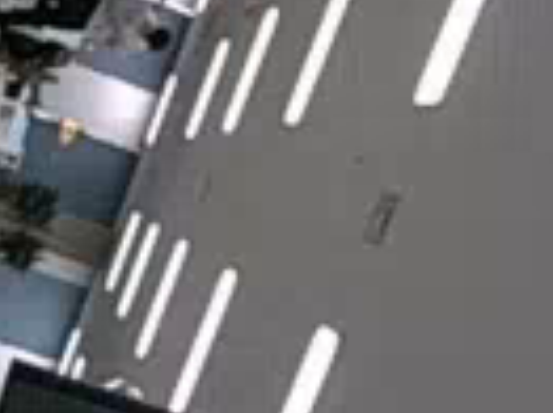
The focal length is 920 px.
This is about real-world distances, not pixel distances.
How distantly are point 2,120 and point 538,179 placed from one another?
20.390 ft

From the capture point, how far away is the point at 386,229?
14.398 feet

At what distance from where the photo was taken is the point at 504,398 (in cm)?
301.3

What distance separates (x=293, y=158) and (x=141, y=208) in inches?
154.36

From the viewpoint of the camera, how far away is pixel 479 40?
426.2 cm

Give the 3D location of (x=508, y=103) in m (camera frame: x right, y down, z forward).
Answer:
(0.842, -0.377, 3.782)

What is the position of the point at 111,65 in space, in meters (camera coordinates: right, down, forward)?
(-1.765, -1.503, 9.785)

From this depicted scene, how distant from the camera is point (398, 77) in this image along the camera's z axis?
16.496 ft

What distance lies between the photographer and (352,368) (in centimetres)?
410.6

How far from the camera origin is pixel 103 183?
975.6 centimetres

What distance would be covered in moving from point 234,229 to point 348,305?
104.96 inches

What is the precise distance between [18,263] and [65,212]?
737 millimetres

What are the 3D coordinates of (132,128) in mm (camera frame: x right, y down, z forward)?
(-1560, -842, 9891)

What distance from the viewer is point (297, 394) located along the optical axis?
4.544 meters

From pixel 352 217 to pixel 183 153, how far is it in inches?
205.05

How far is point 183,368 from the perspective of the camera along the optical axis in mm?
6848

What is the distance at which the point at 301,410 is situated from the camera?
443.6cm

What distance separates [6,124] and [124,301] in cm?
239.1
